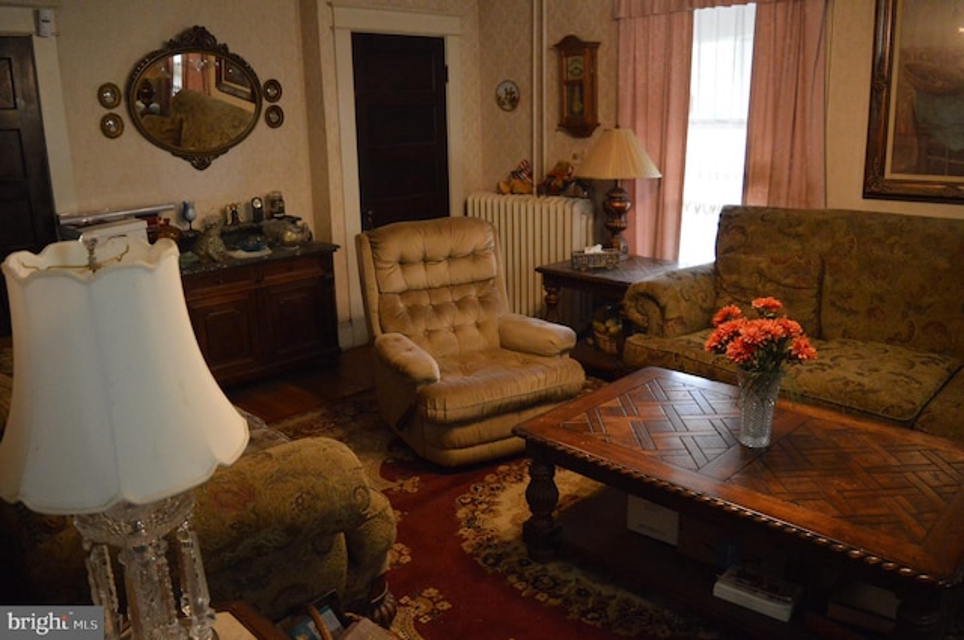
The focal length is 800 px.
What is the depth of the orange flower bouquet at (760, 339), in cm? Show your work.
Endpoints: (704, 348), (815, 348)
Real size ≈ 34.0 cm
Size in pixels = 815 − 704 = 111 px
Distance from the camera = focal length × real size ÷ size in pixels = 800 × 34.0 ÷ 111 = 245.0 cm
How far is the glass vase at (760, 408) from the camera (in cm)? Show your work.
Endpoints: (760, 371), (757, 449)
Real size ≈ 24.2 cm
Size in pixels = √((760 − 757)² + (449 − 371)²) = 78 px
Distance from the camera = focal length × real size ÷ size in pixels = 800 × 24.2 ÷ 78 = 248.2 cm
